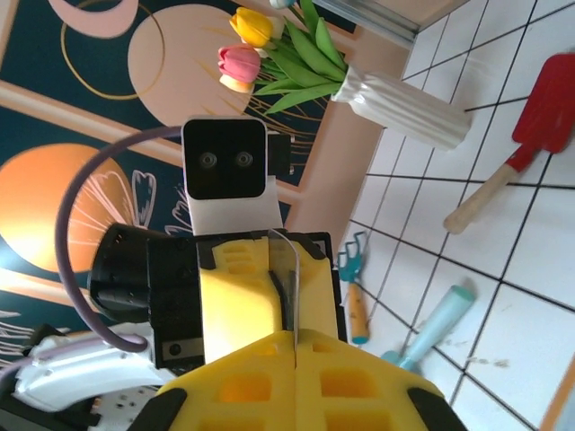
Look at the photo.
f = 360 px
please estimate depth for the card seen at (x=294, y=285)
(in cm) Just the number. 9.2
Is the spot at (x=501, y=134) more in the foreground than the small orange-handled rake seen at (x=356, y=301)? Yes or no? Yes.
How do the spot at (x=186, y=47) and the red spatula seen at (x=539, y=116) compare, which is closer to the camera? red spatula seen at (x=539, y=116)
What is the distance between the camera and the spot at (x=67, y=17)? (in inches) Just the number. 25.6
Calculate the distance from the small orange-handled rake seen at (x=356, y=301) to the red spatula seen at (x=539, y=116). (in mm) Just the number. 359
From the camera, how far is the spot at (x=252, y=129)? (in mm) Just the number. 178
